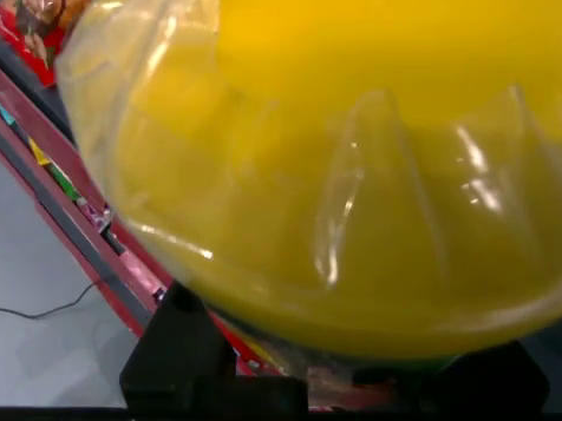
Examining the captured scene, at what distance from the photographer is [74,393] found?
3.509ft

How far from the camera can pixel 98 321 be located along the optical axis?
116.1 cm

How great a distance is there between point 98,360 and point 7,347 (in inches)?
10.80

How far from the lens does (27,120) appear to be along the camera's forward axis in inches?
16.18

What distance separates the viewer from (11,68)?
0.43 m

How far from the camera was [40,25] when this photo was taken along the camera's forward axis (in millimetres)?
403

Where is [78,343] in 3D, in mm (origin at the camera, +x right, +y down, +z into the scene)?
(-589, 390, 1132)

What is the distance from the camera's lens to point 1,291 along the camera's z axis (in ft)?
3.95

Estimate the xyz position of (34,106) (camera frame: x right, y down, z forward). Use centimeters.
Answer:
(-25.7, -10.8, 40.5)

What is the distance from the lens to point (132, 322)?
1.07 metres

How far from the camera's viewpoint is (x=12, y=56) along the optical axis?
1.454ft

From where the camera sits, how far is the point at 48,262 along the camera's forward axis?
4.100 ft

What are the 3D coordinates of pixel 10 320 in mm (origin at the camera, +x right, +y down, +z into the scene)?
(-812, 330, 1164)
